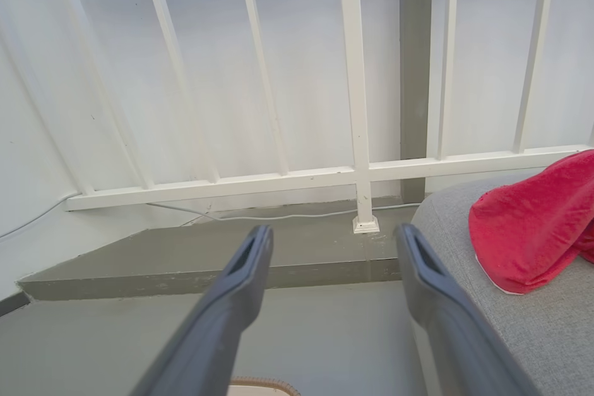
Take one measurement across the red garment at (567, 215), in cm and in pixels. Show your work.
Actual span ≈ 9.4 cm
Opposite edges: (549, 166), (582, 256)
Span in pixels = √((582 − 549)² + (256 − 166)²) = 96 px
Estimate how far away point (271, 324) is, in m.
0.715
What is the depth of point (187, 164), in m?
1.081
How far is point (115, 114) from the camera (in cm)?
74.5
